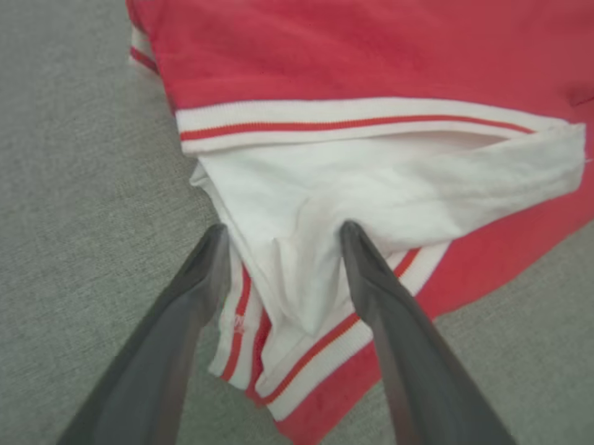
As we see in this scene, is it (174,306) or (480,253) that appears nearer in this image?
(174,306)

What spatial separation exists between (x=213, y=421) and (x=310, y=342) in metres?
0.045

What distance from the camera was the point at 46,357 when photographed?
10.4 centimetres

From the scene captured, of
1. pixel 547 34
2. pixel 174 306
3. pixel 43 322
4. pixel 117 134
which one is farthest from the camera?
pixel 547 34

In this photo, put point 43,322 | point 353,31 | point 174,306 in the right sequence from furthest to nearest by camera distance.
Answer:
1. point 353,31
2. point 43,322
3. point 174,306

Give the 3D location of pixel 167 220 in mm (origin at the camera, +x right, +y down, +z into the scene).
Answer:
(-54, -1, 121)

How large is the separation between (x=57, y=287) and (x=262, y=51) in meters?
0.133

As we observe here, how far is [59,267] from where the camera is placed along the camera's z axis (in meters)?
0.112

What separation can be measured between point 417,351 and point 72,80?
0.176m

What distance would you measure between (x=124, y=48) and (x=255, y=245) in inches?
4.75

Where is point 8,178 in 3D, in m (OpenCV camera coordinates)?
(-0.124, -0.019, 0.117)

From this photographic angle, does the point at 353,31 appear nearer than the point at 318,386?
No

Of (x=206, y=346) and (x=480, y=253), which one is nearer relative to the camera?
(x=206, y=346)

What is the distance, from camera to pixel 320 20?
14.5cm

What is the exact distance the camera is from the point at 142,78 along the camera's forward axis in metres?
0.136

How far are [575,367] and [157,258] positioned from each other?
179 mm

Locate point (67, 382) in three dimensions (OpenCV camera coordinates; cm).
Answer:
(-8.4, 5.9, 10.4)

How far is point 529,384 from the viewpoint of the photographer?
127mm

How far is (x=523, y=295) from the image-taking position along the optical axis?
0.445 feet

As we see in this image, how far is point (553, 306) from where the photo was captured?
0.445 ft

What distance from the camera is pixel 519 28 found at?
0.167m

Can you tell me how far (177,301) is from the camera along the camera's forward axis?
0.249 ft

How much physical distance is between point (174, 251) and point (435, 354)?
0.096 m
